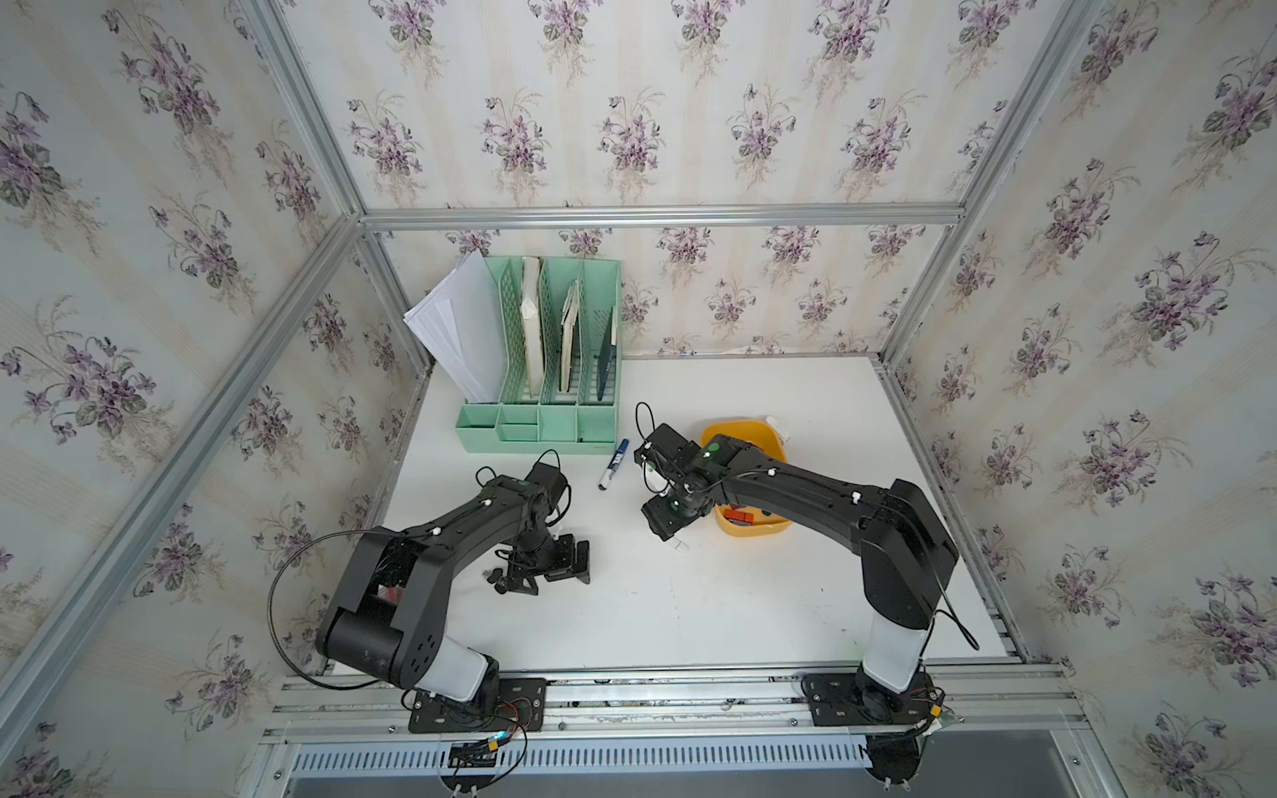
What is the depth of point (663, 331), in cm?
122.7
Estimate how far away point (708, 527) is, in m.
0.941
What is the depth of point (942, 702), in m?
0.716
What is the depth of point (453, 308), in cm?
95.3
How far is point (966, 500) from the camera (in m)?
1.015
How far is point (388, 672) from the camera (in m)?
0.430
